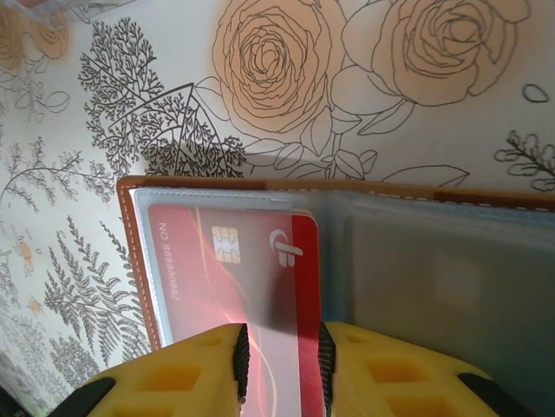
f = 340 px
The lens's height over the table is 3 inches.
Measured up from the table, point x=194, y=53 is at 0 inches.
